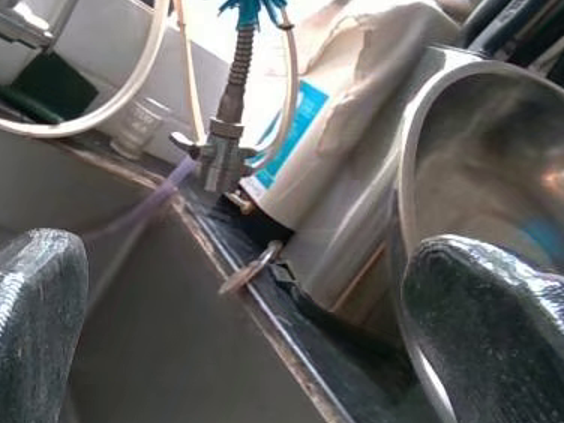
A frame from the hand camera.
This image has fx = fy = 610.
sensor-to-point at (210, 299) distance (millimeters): 474
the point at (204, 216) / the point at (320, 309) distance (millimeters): 140
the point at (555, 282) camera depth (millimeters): 79
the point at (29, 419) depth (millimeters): 68
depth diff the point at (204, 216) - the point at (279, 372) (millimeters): 143
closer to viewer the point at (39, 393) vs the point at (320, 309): point at (39, 393)
